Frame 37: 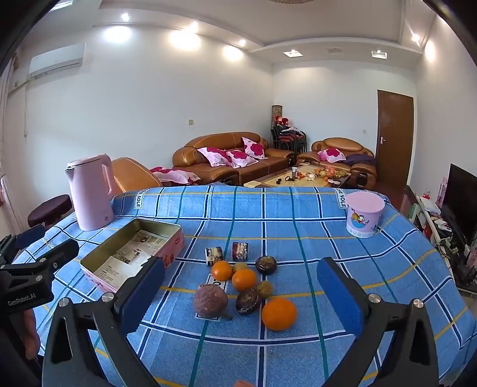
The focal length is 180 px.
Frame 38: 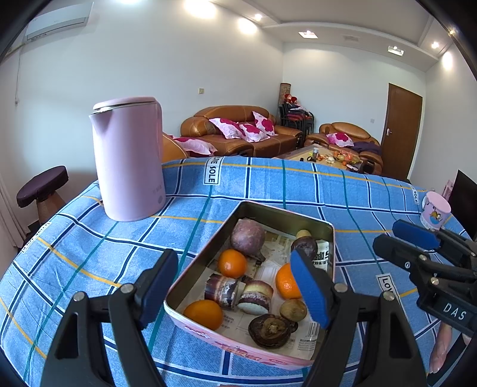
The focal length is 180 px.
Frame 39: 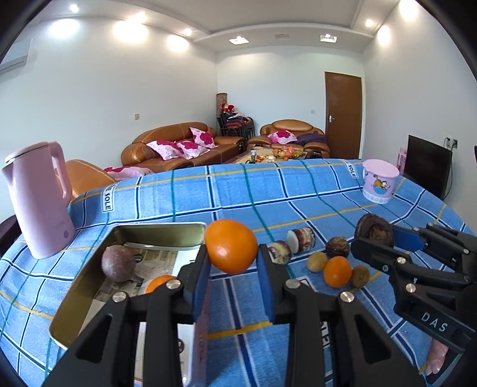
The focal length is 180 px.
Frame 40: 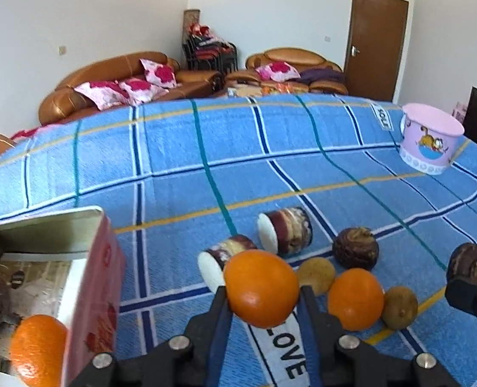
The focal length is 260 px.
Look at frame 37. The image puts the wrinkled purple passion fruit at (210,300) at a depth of 20.7 centimetres.
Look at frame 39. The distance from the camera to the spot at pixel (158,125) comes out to 262.4 centimetres.
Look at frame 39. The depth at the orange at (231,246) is 10.5 centimetres.
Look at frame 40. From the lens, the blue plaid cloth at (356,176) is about 29.0 centimetres away.
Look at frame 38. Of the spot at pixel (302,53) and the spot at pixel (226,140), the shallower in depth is the spot at pixel (226,140).
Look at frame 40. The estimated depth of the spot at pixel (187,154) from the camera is 30.0 centimetres.
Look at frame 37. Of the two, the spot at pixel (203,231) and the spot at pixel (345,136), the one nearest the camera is the spot at pixel (203,231).
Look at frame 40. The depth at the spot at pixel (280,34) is 346.2 centimetres.
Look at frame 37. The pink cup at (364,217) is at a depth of 34.8 centimetres.
